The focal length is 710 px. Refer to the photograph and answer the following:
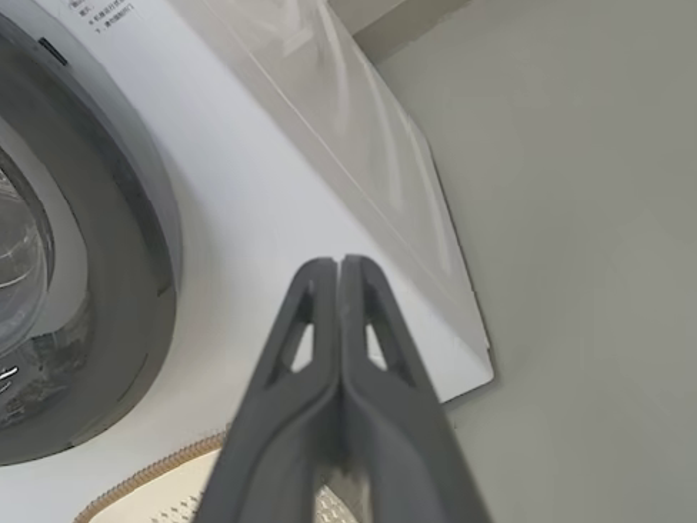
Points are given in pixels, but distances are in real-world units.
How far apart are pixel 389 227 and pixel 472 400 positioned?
197 mm

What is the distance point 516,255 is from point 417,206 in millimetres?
127

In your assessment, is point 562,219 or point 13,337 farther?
point 562,219

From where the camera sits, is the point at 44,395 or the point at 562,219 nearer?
the point at 44,395

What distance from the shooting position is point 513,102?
89.0 cm

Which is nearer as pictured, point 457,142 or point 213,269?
point 213,269

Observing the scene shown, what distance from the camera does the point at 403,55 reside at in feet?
3.781

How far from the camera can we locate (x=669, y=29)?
2.621 feet

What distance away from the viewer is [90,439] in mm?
590

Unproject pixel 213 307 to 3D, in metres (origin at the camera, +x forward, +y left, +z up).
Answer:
(0.552, 0.106, -0.036)

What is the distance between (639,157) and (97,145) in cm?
54.4

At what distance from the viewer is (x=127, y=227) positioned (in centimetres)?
43.9

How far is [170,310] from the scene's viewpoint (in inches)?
19.39

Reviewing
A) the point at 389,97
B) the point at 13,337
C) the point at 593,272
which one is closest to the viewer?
the point at 13,337

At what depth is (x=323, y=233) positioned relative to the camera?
509 millimetres

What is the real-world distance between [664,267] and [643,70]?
0.277 m

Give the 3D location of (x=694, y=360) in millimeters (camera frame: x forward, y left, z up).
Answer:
(562, -264, -74)

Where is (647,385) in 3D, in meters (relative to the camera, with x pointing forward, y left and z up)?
(0.573, -0.231, -0.094)

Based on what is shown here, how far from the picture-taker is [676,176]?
0.672 metres

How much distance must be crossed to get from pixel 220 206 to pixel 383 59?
75.1cm

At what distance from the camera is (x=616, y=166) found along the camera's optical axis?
72.4 cm

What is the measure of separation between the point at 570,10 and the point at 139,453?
0.772 meters

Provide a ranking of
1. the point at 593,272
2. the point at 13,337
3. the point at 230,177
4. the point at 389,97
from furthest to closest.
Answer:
the point at 389,97, the point at 593,272, the point at 13,337, the point at 230,177
